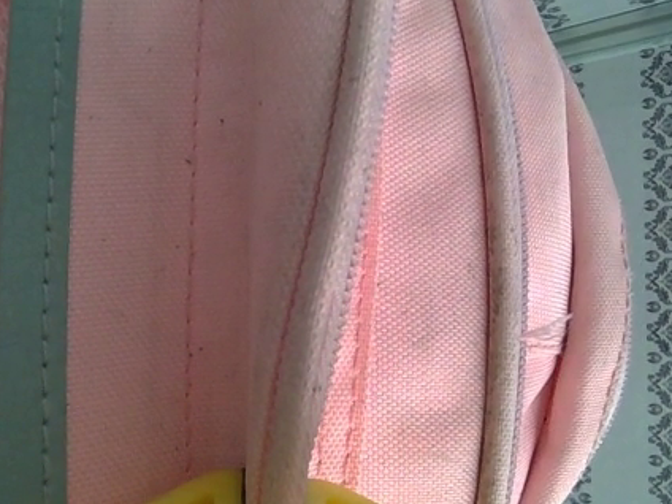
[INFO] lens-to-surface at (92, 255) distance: 0.09 metres
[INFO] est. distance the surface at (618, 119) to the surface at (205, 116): 0.80 metres
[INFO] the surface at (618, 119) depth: 0.80 metres
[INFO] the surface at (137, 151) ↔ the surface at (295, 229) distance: 0.03 metres
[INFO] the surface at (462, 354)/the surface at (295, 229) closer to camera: the surface at (295, 229)
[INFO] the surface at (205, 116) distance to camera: 0.10 metres
